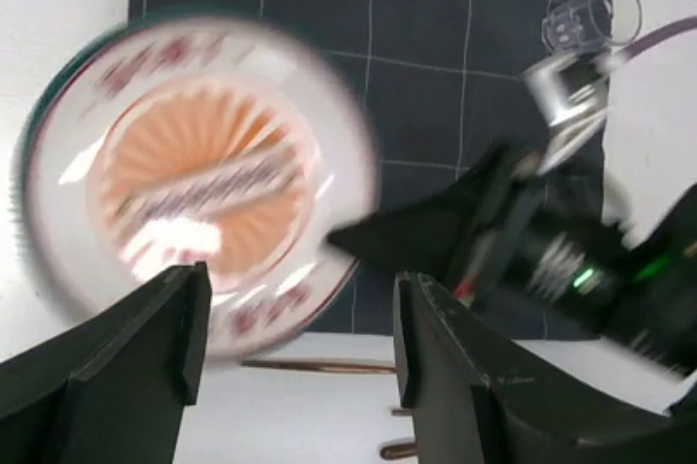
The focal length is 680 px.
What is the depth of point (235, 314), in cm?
38.7
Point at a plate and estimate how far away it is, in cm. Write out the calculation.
Position in the image: (195, 137)
Edge pixels: (33, 116), (333, 227)
Size in the image = √((333 − 33)² + (227 − 116)²) = 320 px
Actual size ≈ 17.3 cm
Depth = focal length × actual size ÷ size in the image = 680 × 17.3 ÷ 320 = 36.8 cm
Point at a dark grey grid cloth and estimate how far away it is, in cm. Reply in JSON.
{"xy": [425, 11], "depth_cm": 60.1}
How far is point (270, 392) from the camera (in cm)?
54.0
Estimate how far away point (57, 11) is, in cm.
49.6
